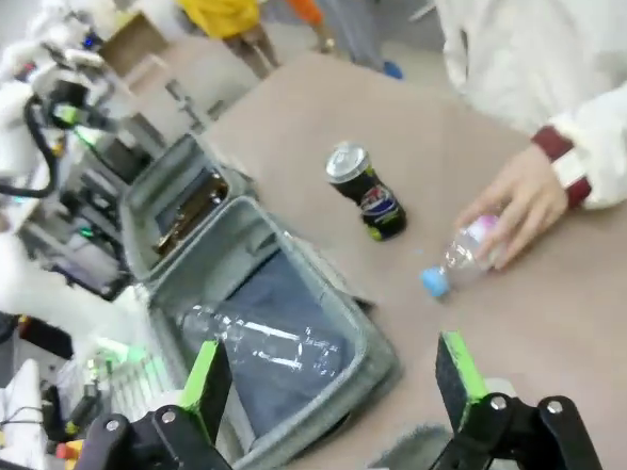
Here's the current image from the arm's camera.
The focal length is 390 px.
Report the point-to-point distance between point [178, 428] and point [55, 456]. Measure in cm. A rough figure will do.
~95 cm
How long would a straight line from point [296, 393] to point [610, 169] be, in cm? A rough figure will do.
~42 cm
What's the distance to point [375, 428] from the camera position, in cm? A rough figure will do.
~36 cm
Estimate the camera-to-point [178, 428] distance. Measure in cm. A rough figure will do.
~9 cm
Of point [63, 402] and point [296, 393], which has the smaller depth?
Point [296, 393]
